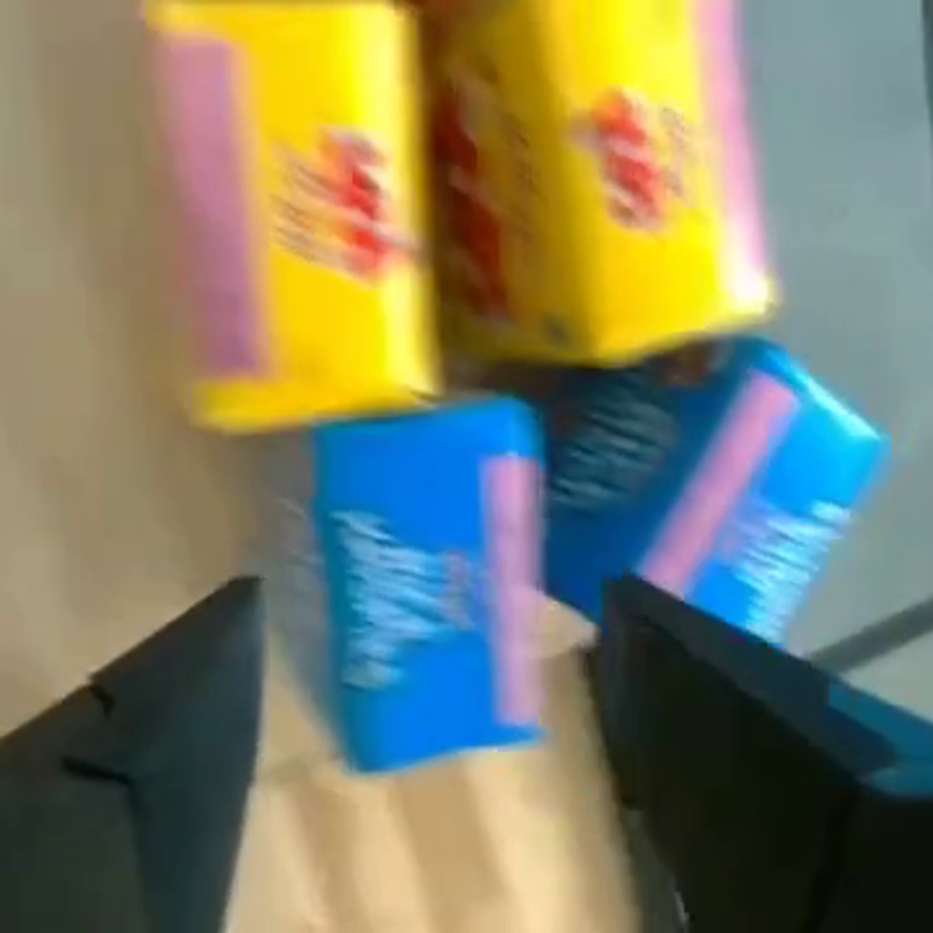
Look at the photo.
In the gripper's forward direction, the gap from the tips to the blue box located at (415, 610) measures four centimetres.
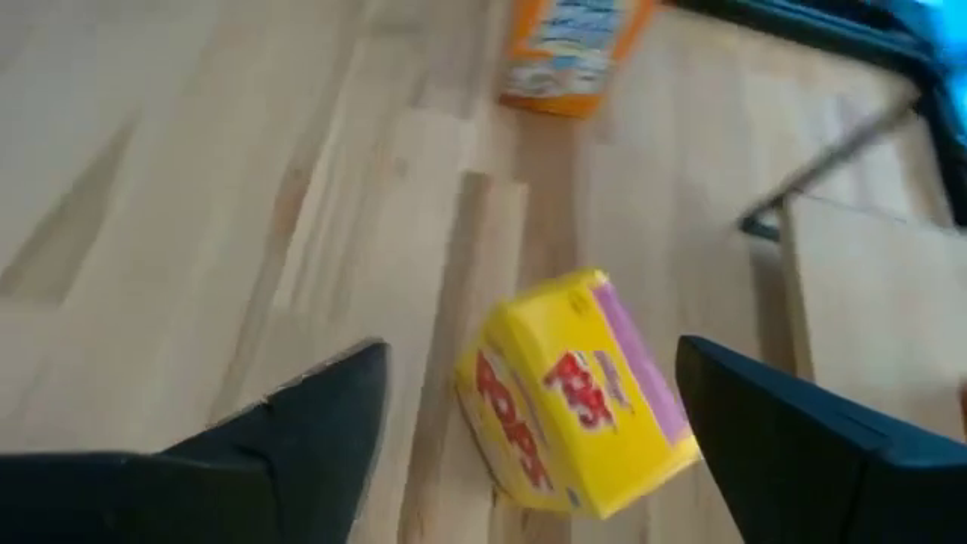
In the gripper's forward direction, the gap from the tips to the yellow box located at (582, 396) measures three centimetres.
